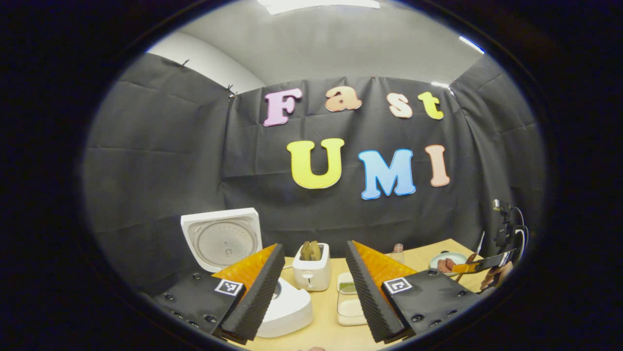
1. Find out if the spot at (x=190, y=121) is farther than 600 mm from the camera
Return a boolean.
true
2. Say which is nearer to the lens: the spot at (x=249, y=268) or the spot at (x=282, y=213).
the spot at (x=249, y=268)
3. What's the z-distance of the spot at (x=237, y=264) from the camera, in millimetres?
101 mm
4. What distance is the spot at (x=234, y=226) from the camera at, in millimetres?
384 mm
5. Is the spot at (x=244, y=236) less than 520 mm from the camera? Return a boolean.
true
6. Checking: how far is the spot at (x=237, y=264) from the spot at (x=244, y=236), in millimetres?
352 mm
